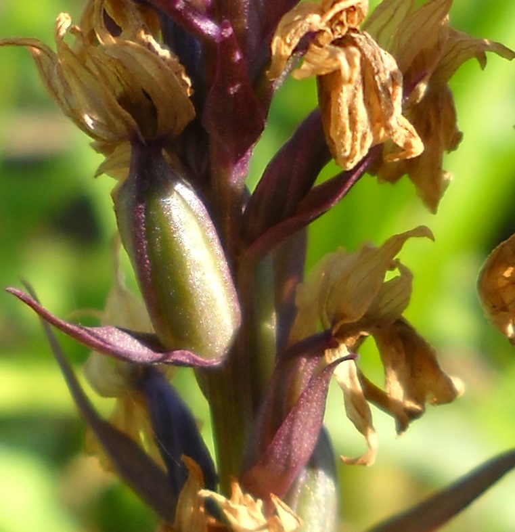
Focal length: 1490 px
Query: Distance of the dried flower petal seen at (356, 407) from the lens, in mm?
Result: 100 millimeters
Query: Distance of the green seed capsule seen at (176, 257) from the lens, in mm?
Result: 93 millimeters
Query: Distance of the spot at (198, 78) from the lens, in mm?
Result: 97 millimeters
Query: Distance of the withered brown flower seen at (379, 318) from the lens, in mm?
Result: 100 millimeters
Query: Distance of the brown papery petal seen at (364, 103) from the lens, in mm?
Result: 91 millimeters
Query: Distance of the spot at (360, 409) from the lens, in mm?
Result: 100 millimeters
